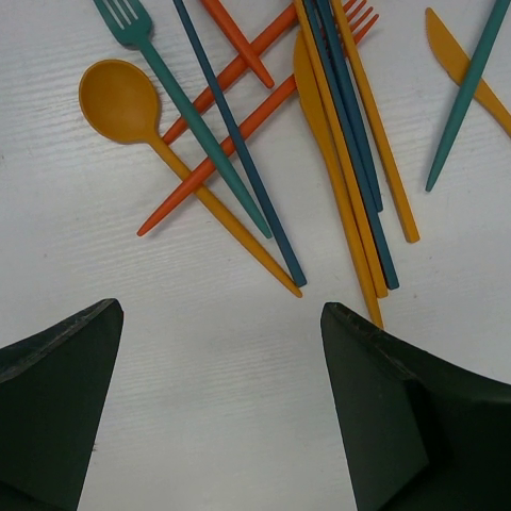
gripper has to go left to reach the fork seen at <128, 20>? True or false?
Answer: True
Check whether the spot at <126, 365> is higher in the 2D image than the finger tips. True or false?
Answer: False
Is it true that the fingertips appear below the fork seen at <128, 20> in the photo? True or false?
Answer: True
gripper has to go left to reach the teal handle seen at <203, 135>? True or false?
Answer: True
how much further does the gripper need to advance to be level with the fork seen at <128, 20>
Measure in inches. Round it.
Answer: Roughly 7 in
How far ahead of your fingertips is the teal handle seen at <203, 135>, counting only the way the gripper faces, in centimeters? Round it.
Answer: Roughly 11 cm
